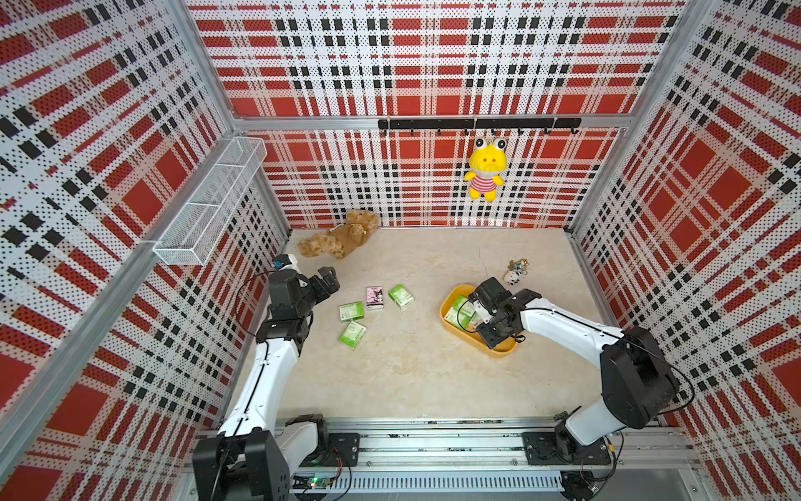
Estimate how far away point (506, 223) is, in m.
1.274
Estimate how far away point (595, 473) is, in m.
0.723
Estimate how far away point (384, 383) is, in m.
0.861
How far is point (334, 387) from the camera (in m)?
0.854
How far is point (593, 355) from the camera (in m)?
0.491
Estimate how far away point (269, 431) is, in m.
0.425
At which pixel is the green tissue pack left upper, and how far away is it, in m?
(352, 311), 0.973 m
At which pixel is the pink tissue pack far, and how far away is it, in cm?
(374, 295), 101.3 cm
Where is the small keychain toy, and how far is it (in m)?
(512, 276), 1.069 m
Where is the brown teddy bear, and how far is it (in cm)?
(359, 225), 106.9 cm
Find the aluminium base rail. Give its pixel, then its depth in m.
(412, 458), 0.744 m
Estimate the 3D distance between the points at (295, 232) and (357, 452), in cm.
85.0
